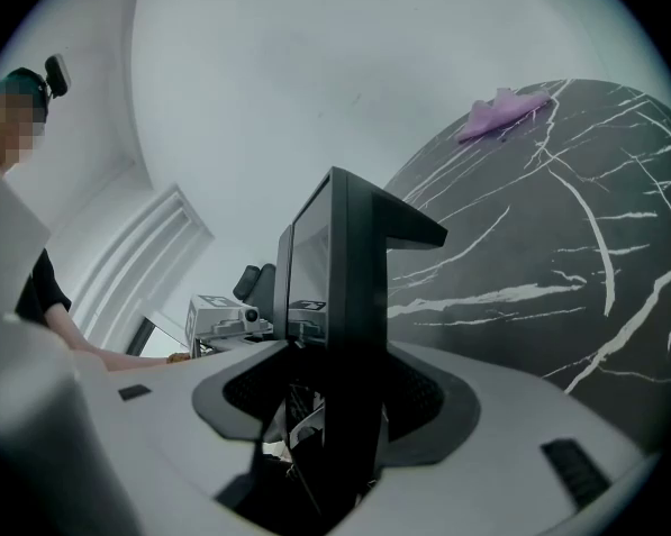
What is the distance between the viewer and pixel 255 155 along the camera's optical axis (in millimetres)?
687

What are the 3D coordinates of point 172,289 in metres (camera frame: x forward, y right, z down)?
(1.151, -1.452, 0.212)

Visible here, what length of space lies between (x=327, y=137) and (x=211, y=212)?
116.0 cm

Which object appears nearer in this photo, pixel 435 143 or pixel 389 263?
pixel 389 263

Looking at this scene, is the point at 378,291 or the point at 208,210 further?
the point at 208,210

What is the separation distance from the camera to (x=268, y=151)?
657mm

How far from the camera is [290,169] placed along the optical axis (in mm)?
714

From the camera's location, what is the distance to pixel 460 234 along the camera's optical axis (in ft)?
0.687

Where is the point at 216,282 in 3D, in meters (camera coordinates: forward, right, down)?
(1.402, -1.127, 0.150)

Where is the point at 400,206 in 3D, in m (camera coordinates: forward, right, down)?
(0.113, 0.047, -0.044)

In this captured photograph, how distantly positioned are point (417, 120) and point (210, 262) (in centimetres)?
185.4

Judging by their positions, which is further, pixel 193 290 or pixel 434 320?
pixel 193 290

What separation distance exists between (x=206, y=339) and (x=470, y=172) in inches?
18.66

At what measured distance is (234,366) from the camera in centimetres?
6.6

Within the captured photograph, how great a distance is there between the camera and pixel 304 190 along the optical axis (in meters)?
0.796

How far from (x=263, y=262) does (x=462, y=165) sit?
162.6 centimetres

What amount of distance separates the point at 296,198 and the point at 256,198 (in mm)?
281

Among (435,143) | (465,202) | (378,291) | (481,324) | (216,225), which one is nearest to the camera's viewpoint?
(378,291)

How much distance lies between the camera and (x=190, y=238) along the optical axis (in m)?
1.358

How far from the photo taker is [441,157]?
345 millimetres

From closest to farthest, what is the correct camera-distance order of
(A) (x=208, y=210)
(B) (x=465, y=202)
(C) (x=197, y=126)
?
(B) (x=465, y=202) → (C) (x=197, y=126) → (A) (x=208, y=210)

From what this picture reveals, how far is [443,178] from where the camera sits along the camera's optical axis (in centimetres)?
30.3

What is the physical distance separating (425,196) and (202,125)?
42.74 inches
